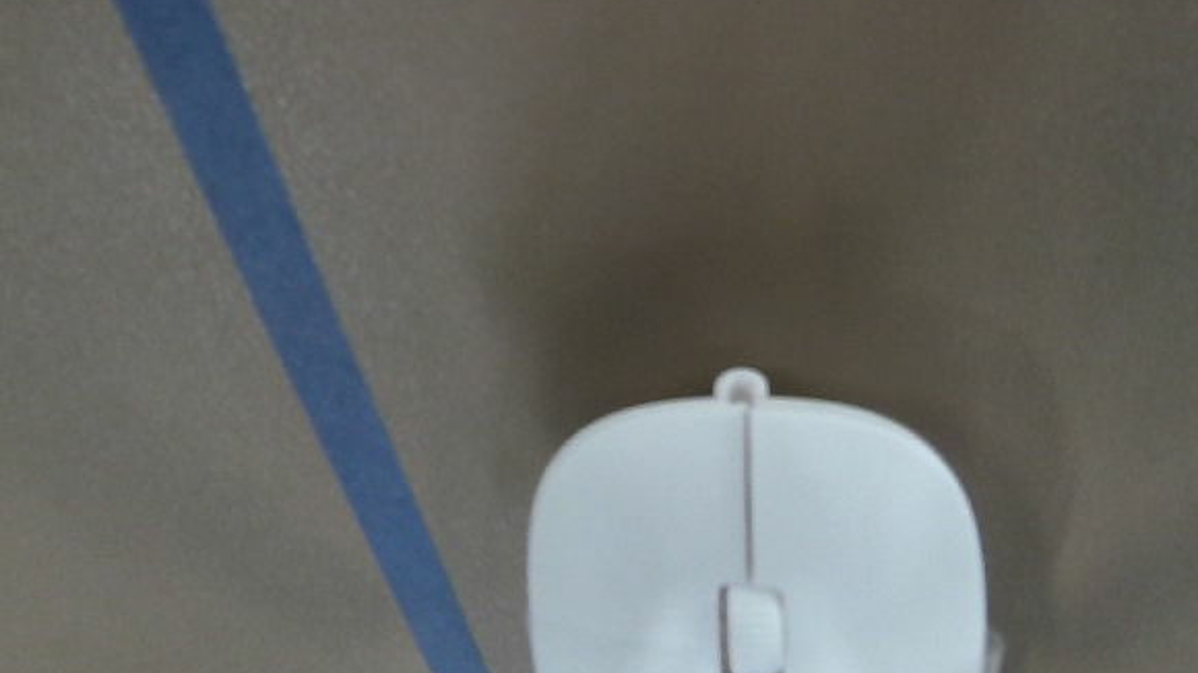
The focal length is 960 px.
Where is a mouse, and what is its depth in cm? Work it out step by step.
Location: (759, 572)
Opposite edges: (527, 557), (982, 557)
Span in pixels = 982 − 527 = 455 px
True span ≈ 5.9 cm
Depth = focal length × true span / span in pixels = 960 × 5.9 / 455 = 12.4 cm
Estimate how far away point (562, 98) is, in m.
0.107
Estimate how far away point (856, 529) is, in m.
0.120
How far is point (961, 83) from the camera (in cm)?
10.3
